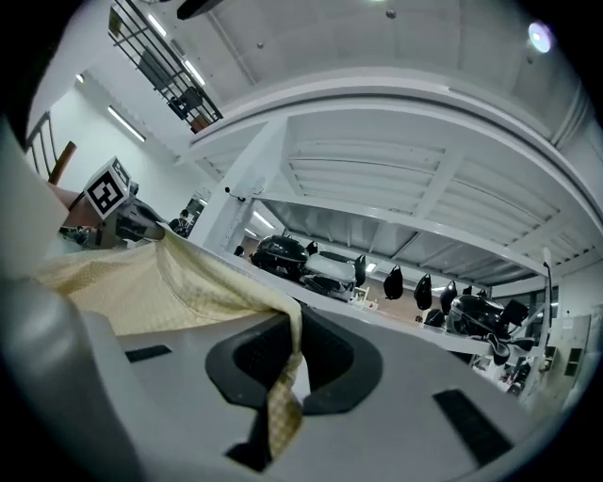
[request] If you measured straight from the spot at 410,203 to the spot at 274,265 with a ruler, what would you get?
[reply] About 201.7 cm
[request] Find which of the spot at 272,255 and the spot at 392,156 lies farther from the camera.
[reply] The spot at 392,156
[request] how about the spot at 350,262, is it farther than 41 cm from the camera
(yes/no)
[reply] Yes
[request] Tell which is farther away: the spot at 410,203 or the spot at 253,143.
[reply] The spot at 410,203
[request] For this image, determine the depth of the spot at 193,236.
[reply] About 77.6 cm
